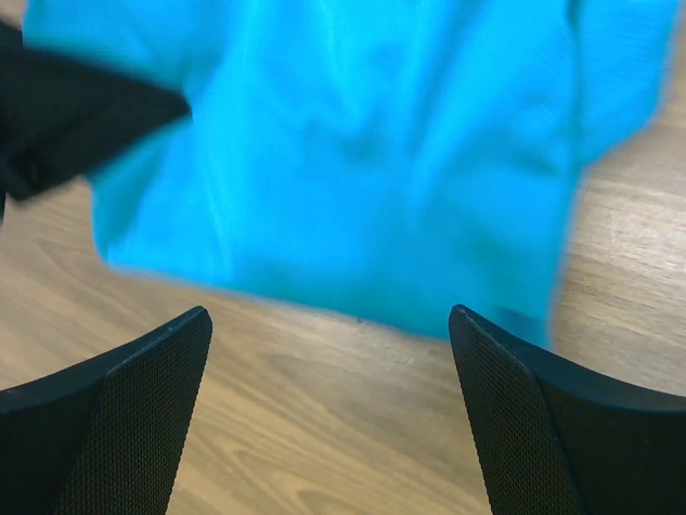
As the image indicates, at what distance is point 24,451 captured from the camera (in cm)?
6.4

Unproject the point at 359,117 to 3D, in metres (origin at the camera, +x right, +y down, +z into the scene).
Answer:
(0.007, -0.063, 0.191)

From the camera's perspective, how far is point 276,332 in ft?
0.759

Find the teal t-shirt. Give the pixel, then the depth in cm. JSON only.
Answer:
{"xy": [352, 138], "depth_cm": 19.4}

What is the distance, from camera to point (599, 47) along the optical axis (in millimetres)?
153

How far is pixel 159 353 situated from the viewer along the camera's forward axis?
109mm

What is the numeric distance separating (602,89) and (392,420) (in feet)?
0.544

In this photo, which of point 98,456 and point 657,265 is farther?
point 657,265

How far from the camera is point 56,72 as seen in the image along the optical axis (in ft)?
0.565

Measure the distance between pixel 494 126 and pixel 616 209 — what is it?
2.21 inches

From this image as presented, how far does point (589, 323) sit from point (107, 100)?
22.4 cm

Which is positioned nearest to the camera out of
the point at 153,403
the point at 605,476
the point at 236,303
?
the point at 605,476

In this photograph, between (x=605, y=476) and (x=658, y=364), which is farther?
(x=658, y=364)

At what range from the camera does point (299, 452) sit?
0.230 m

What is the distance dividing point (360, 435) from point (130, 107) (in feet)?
0.630

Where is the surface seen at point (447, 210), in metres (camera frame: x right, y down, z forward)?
(0.044, -0.020, 0.180)

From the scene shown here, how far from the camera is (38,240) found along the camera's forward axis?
1.050ft

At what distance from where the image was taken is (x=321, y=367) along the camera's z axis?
22.1 centimetres
